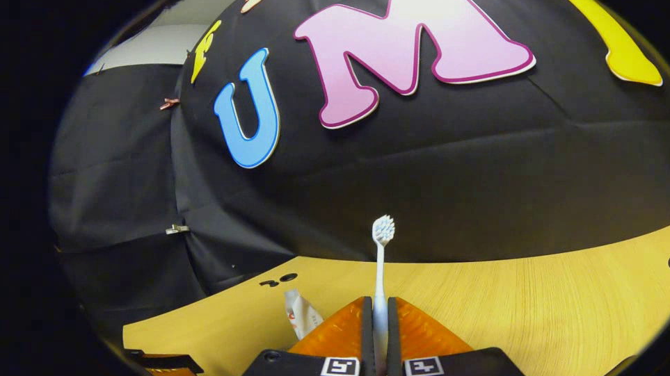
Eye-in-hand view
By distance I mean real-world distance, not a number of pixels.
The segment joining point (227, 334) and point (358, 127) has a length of 49.6 centimetres.
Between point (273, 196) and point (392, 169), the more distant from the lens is point (273, 196).
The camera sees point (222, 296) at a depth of 50.1 centimetres.
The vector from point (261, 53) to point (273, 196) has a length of 43.1 centimetres.
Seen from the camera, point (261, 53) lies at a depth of 44.4 centimetres.
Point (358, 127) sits 34.8 centimetres from the camera.
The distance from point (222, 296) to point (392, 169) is 57.9 centimetres.
